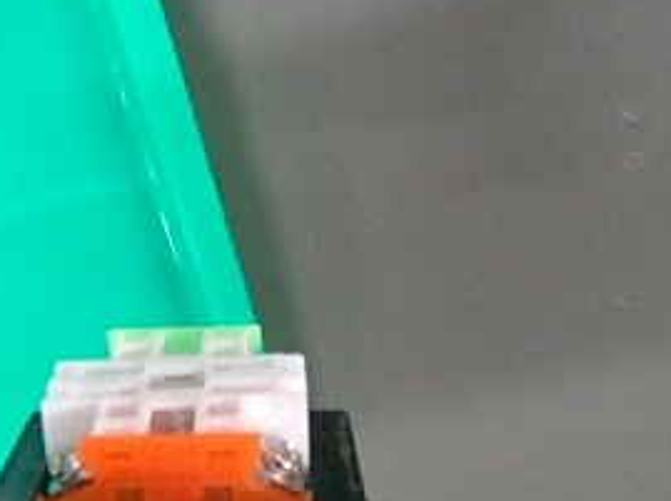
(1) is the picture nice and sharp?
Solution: not really, it looks rather soft and a bit grainy.
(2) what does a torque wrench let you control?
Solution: it lets you control how tightly a bolt or nut is turned.
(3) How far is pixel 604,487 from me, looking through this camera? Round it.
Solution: 47 cm from the camera.
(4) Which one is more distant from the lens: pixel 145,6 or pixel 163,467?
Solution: Pixel 145,6 is further.
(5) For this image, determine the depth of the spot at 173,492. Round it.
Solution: I'd estimate 13 cm.
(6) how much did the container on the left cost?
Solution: there's no way to tell its price from the photo.
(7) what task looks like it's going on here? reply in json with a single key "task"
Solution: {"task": "handling a small white, orange and green plastic part next to a container"}
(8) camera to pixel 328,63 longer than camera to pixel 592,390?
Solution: no
